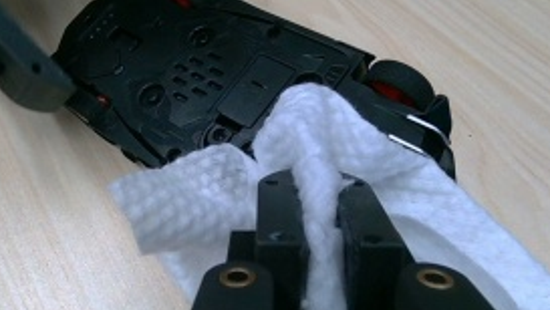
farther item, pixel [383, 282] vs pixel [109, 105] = Pixel [109, 105].
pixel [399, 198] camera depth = 4.4 inches.
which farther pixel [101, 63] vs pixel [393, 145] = Pixel [101, 63].
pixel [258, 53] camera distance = 5.9 inches.
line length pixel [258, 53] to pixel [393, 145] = 2.5 inches.
